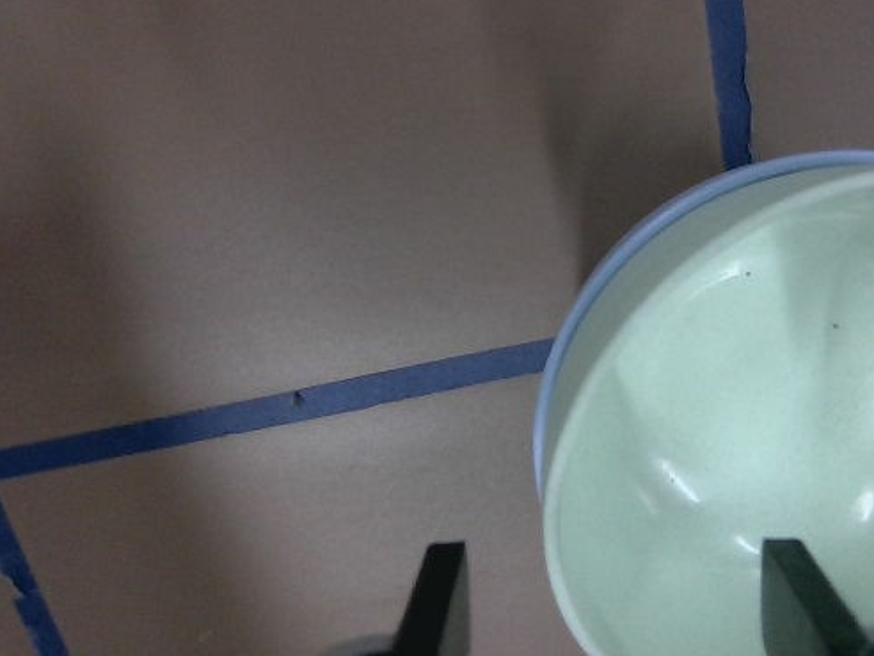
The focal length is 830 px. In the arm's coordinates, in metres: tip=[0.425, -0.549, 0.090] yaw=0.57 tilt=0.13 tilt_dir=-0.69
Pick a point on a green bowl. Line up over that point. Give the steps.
Green bowl: pixel (855, 361)
Where the gripper would land: (586, 445)
Error right in the image: about 0.079 m
Error up in the image: about 0.014 m
Image right, in the arm's axes = (cos(yaw), sin(yaw)) = (cos(0.57), sin(0.57)) = (0.842, 0.540)
Image up, in the arm's axes = (-sin(yaw), cos(yaw)) = (-0.540, 0.842)
Move = error right * image right + error up * image up = 0.079 * (0.842, 0.540) + 0.014 * (-0.540, 0.842) = (0.059, 0.054) m
New position = tip + move = (0.425, -0.549) + (0.059, 0.054) = (0.484, -0.495) m
Distance to move = sqrt(0.059^2 + 0.054^2) = 0.080 m
Lined up to begin with (within 0.02 m)? 0.080 >= 0.02, so no
